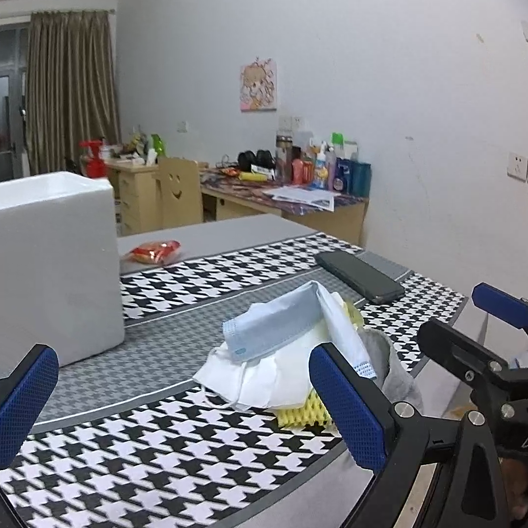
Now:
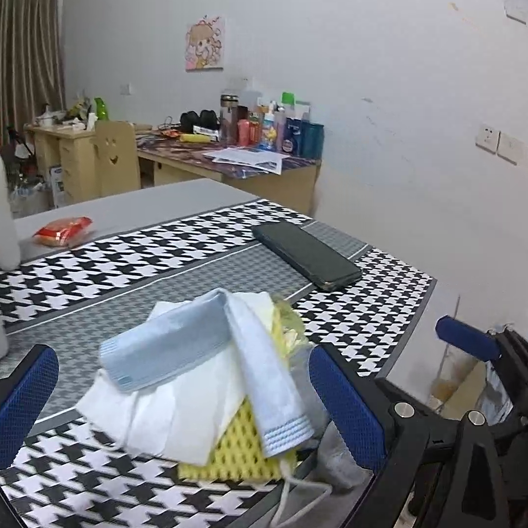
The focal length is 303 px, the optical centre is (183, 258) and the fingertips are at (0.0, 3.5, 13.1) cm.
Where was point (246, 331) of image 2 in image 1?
[333, 307]
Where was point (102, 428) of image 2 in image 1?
[216, 392]
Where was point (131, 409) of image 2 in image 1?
[240, 376]
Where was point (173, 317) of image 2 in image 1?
[280, 300]
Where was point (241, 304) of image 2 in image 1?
[327, 293]
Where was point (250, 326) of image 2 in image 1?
[335, 308]
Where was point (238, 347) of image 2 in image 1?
[328, 318]
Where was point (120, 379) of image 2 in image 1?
[236, 350]
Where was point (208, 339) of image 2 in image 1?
[303, 320]
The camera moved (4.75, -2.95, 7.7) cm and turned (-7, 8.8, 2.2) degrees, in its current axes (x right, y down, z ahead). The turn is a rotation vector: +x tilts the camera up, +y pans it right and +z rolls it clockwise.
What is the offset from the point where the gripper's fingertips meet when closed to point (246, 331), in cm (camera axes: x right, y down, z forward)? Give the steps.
In image 1: (333, 307)
Lens distortion: large, but it mostly cancels out here
Corrected for the turn = (333, 307) rotated by (7, -8.8, -2.2) degrees = (278, 263)
Shift in y = 263 - 331 = -68 px
Pixels from centre = 263 - 258 = 5 px
Depth = (focal length * move down - pixels from centre * move ahead) / shift = (303 * (-2.95) - 5 * 7.7) / (-68) = (-893.85 - 38.5) / (-68) = -932.35 / (-68) = 13.7 cm
Right of the camera: about 3.0 cm
Down from the camera: about 3.4 cm
From the fingertips = (right, down, depth) - fingertips = (3.0, 3.4, 13.7) - (0.0, 3.5, 13.1) = (3.0, -0.1, 0.6) cm
Between the fingers? maybe
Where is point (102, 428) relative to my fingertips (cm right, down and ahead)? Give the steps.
In image 1: (216, 392)
Lens distortion: too large to triangulate
Depth: about 16.7 cm
Right of the camera: about -5.2 cm
Down from the camera: about 10.9 cm
From the fingertips = (right, down, depth) - fingertips = (-5.2, 10.9, 16.7) - (0.0, 3.5, 13.1) = (-5.2, 7.4, 3.6) cm
Between the fingers? no
